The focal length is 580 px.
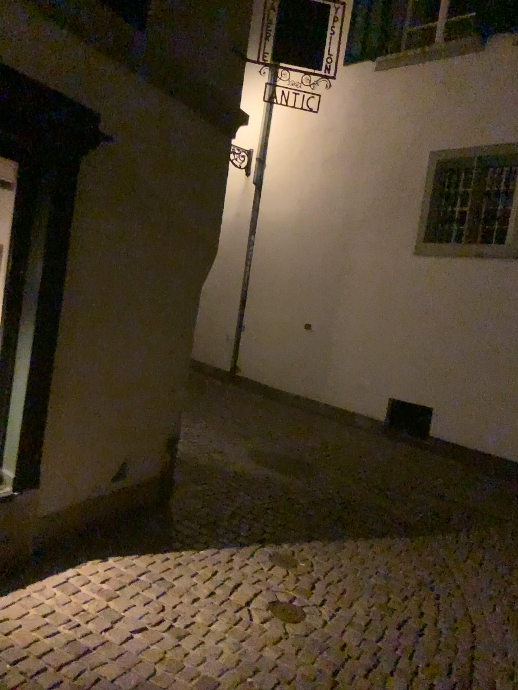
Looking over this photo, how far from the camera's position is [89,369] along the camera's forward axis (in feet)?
11.3

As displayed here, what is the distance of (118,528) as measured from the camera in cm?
370

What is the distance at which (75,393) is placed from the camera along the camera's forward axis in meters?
3.38

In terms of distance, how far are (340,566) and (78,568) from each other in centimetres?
163

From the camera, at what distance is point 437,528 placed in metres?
4.66

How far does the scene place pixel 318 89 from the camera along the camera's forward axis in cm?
450

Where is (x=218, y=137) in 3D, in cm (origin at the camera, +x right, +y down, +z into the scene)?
(-29, -147, 424)

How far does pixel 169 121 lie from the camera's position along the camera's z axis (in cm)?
374

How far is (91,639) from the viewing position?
2.56m

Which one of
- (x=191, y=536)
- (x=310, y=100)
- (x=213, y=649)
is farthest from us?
(x=310, y=100)

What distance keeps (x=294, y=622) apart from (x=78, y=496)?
1477mm

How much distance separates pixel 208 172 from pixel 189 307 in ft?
3.25

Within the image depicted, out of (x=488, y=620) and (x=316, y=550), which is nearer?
(x=488, y=620)

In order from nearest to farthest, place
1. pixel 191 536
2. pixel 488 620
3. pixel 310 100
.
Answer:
pixel 488 620
pixel 191 536
pixel 310 100

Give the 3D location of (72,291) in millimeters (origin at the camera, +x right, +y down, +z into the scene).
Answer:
(-1041, -261, 3246)

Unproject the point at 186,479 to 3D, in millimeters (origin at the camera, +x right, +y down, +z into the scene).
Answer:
(-593, 1175, 4762)

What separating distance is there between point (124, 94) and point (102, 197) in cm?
61

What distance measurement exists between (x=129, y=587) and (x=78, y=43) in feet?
9.35

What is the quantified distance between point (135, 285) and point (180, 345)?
72 cm

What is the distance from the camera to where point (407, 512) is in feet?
16.1

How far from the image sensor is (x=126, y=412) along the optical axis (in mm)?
3834

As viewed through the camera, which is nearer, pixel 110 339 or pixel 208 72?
pixel 110 339
